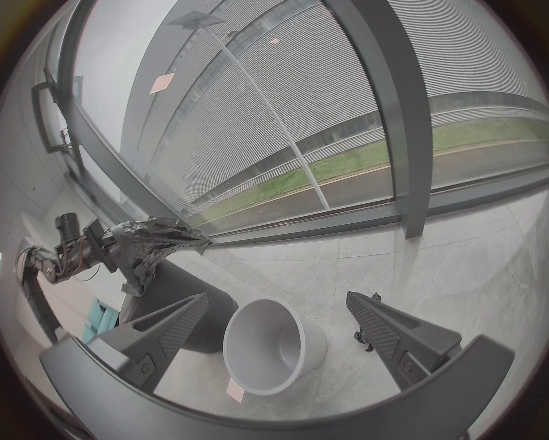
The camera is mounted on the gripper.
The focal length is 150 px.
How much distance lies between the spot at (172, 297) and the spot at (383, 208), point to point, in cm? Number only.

80.7

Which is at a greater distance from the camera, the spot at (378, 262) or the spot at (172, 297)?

spot at (378, 262)

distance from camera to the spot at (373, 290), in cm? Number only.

40.0

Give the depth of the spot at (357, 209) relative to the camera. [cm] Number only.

57.6

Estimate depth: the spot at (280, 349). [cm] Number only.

42.8

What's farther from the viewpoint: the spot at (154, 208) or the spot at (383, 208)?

spot at (154, 208)

